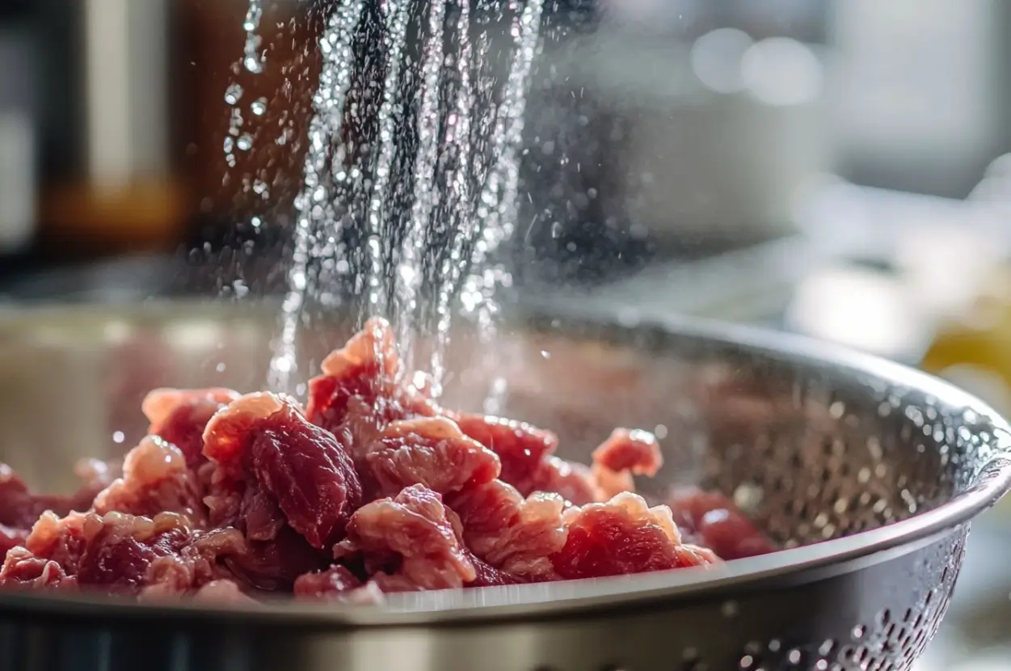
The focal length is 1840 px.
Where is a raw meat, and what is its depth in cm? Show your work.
Position in the image: (624, 541)
Edge pixels: (565, 541), (709, 550)
Span in the image = √((709 − 565)² + (550 − 541)²) = 144 px
True span ≈ 4.2 cm
Depth = focal length × true span / span in the image = 1840 × 4.2 / 144 = 53.7 cm
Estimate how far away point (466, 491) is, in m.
0.544
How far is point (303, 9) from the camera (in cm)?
60.1
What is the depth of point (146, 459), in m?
0.556
